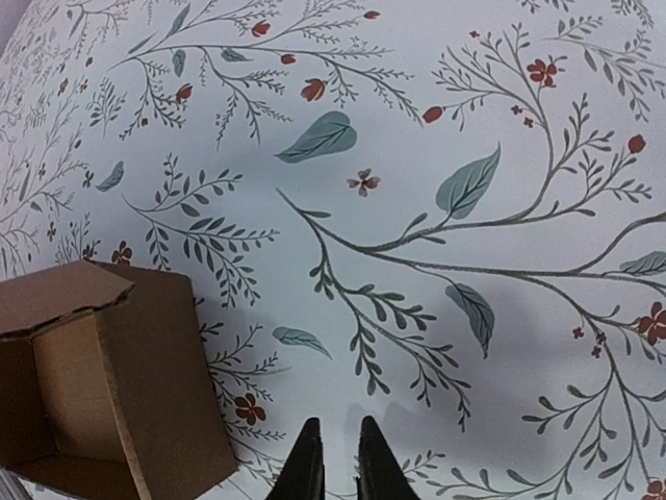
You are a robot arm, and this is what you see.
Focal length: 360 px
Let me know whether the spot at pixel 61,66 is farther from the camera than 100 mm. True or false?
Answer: True
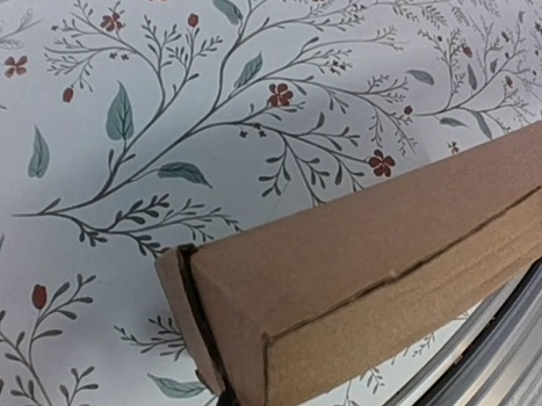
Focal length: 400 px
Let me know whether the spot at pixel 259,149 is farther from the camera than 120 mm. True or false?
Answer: True
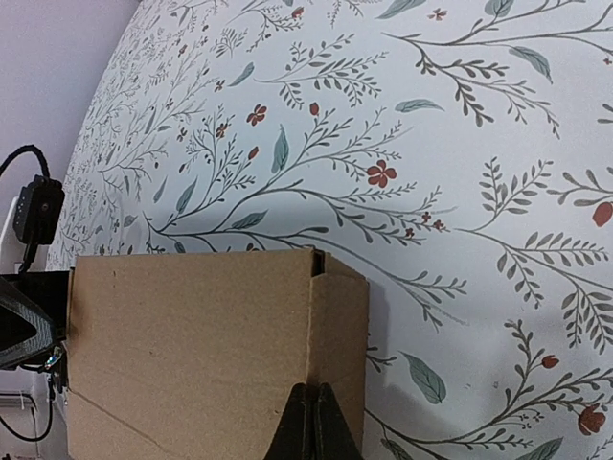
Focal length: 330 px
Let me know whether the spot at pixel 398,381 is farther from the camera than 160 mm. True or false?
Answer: False
